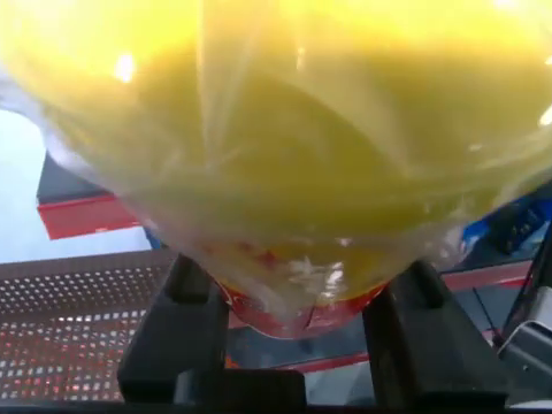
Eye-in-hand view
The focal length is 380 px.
0.61 meters — is the spot at x=129, y=265 closer than that to the camera?
=> Yes.
How far off is the spot at x=58, y=196 from whoever took this picture? (Unit: meters)
=> About 0.354 meters.
Find the distance between the spot at x=77, y=267 and the camera. (Unit: meters)
=> About 0.372 meters.
dist the spot at x=77, y=267 to the spot at x=132, y=266? (Unit: meters)
=> About 0.055 meters.
depth from camera for the spot at x=140, y=269
(Unit: meters)
=> About 0.381 meters.
Tell me the distance between the spot at x=58, y=196 and the spot at x=46, y=349. (Unit: meters)
=> About 0.173 meters.
